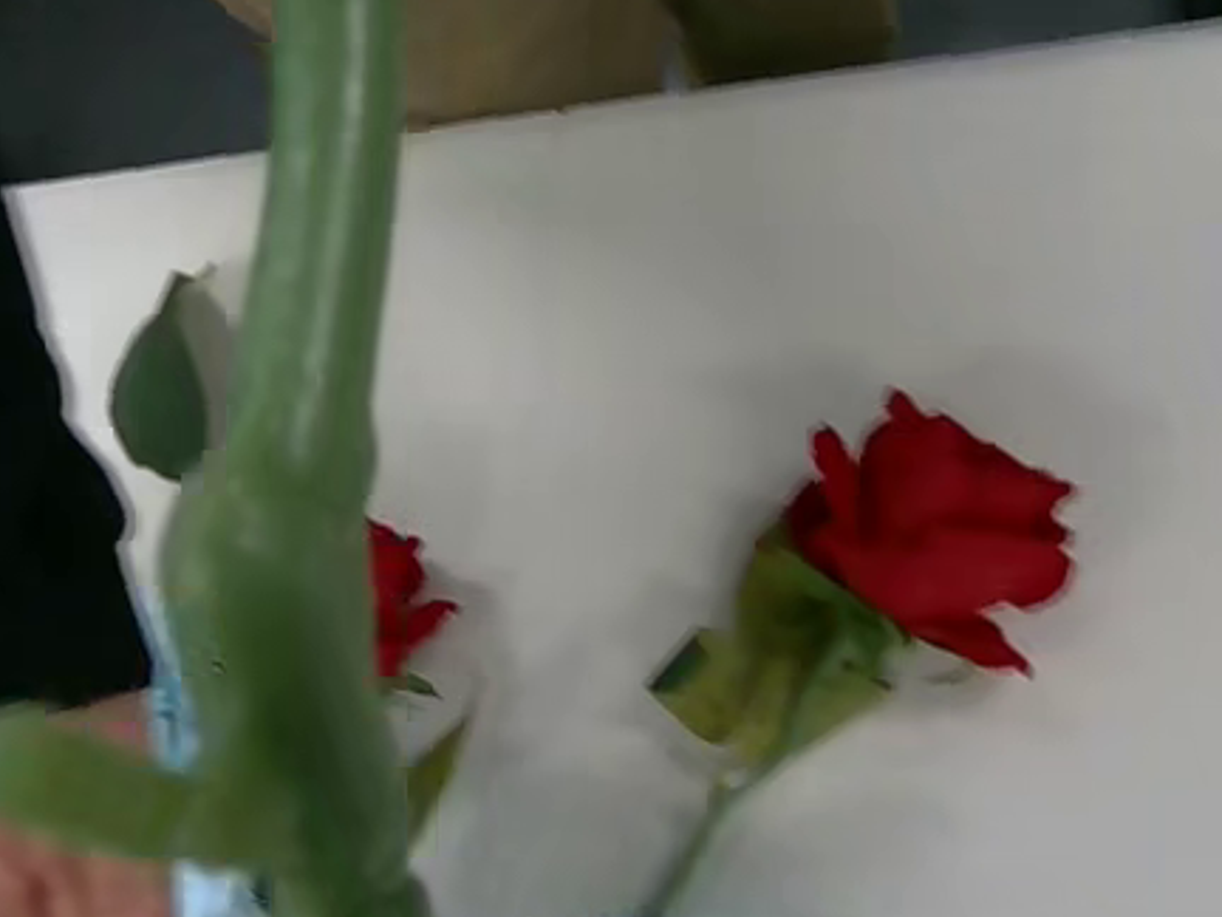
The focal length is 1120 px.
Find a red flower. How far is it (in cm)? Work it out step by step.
Pixel: (932, 527)
Edge pixels: (818, 470), (1058, 590)
Span in the image = √((1058 − 818)² + (590 − 470)²) = 268 px
Actual span ≈ 7.6 cm
Distance from the camera = focal length × actual span / span in the image = 1120 × 7.6 / 268 = 31.8 cm
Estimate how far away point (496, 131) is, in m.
0.513
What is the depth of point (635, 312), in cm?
45.4
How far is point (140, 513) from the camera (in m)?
0.509
